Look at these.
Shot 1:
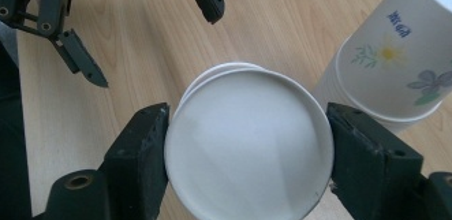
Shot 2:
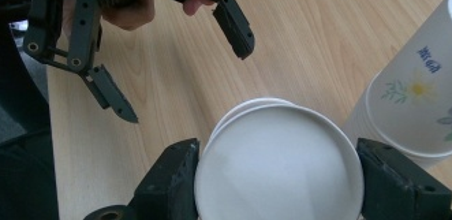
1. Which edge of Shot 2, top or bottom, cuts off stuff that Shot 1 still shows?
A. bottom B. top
A. bottom
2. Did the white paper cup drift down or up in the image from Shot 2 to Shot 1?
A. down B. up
B. up
